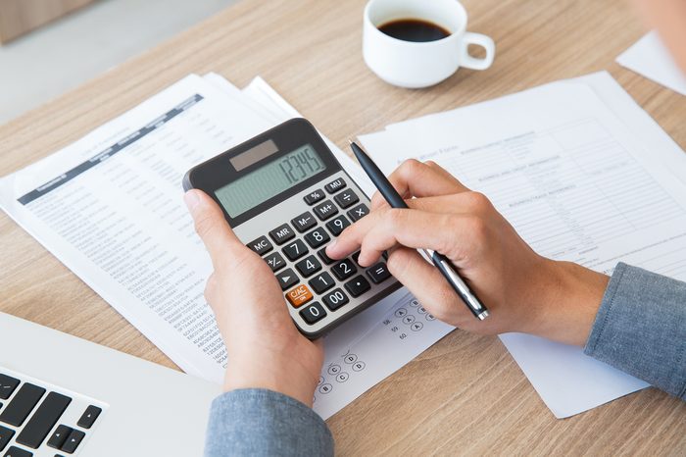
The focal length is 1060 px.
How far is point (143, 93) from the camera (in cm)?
80.4
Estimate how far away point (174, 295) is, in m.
0.691
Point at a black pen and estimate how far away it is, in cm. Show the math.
Location: (430, 253)
Endpoints: (350, 141), (485, 318)
Span in the image = √((485 - 350)² + (318 - 141)²) = 223 px
True span ≈ 13.5 cm
Depth = focal length × true span / span in the image = 1060 × 13.5 / 223 = 64.2 cm
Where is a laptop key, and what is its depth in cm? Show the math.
Location: (43, 420)
Endpoints: (24, 444), (63, 395)
Span in the image = √((63 - 24)² + (444 - 395)²) = 63 px
True span ≈ 3.6 cm
Depth = focal length × true span / span in the image = 1060 × 3.6 / 63 = 60.6 cm
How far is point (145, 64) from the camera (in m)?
0.825
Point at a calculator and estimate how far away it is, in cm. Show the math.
Location: (297, 221)
Endpoints: (246, 142), (354, 313)
Span in the image = √((354 - 246)² + (313 - 142)²) = 202 px
True span ≈ 13.3 cm
Depth = focal length × true span / span in the image = 1060 × 13.3 / 202 = 69.8 cm
